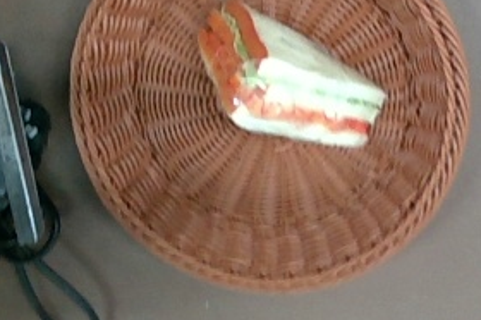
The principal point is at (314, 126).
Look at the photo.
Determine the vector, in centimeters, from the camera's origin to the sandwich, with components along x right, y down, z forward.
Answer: (-2.1, -2.5, 41.9)
